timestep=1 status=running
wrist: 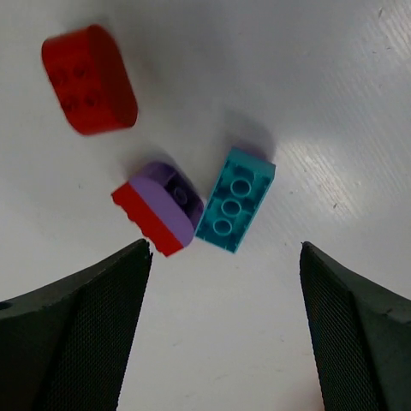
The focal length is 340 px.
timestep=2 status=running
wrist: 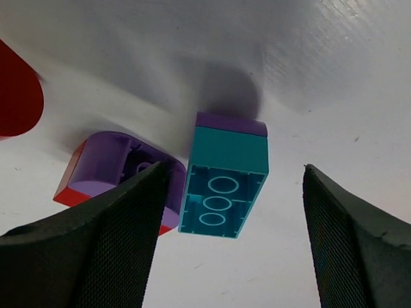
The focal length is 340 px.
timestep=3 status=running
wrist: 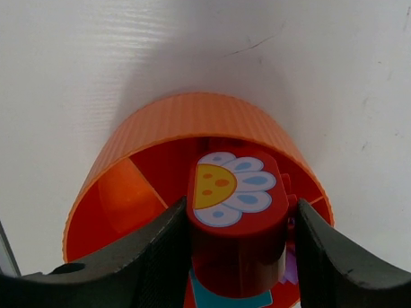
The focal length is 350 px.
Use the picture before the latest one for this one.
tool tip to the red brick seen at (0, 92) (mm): 99
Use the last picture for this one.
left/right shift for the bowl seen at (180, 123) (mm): left by 36
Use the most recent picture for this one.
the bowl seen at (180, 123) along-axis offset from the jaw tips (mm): 52
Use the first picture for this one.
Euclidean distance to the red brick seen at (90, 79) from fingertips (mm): 131
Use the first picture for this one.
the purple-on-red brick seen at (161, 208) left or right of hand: left
